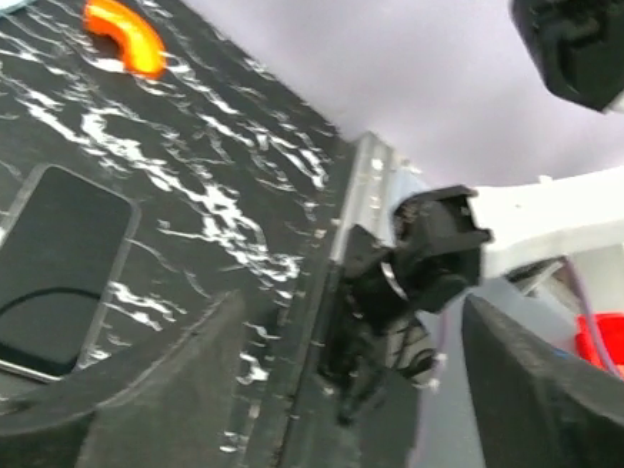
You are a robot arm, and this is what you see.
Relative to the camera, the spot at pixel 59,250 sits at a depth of 37.6 centimeters.
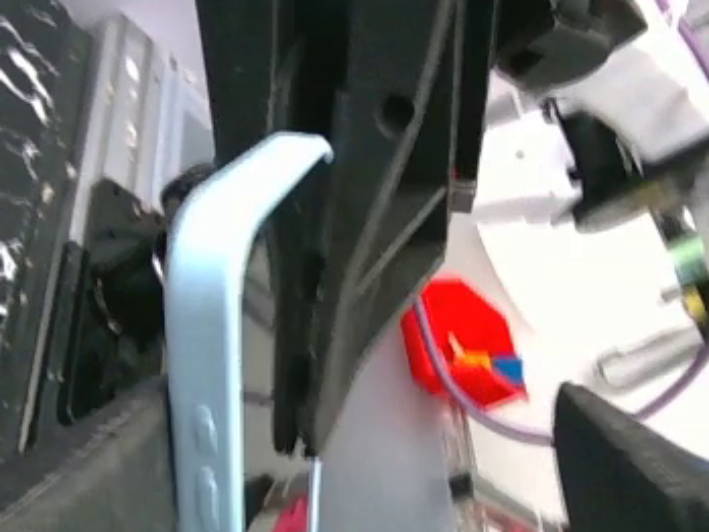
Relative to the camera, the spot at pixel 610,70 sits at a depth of 38.8 centimeters.
